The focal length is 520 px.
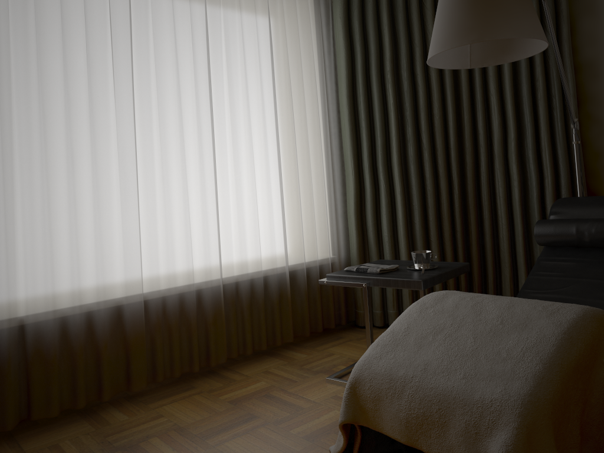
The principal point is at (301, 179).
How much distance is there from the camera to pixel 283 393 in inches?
95.4

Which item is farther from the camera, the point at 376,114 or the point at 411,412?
the point at 376,114

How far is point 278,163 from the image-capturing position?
314 centimetres

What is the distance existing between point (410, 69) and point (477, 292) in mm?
1524

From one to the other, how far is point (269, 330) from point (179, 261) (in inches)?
29.1

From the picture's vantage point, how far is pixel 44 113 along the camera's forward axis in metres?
2.30

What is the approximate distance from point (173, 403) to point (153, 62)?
1.66 m

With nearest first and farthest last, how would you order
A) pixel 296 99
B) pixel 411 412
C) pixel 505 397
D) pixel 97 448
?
pixel 505 397 < pixel 411 412 < pixel 97 448 < pixel 296 99

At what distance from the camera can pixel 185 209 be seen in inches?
106

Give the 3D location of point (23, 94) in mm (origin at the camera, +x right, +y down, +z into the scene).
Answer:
(-1206, -368, 2255)

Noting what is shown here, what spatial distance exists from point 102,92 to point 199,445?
5.31 feet

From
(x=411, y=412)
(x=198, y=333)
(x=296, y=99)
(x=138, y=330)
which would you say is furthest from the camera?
(x=296, y=99)

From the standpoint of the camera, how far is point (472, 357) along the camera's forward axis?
1510 mm

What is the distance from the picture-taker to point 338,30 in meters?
3.46

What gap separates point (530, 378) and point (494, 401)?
0.38 ft

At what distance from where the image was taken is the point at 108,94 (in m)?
2.52

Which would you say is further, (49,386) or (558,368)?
(49,386)

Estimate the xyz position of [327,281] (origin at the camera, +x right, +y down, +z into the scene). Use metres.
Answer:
(0.12, 0.49, 2.50)

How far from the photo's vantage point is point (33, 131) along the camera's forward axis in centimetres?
228

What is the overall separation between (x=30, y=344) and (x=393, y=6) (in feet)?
9.32

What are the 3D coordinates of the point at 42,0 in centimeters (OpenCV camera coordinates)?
(-117, -81, 235)

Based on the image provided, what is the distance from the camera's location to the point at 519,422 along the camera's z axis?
127 cm

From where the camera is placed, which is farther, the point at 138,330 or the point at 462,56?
the point at 138,330
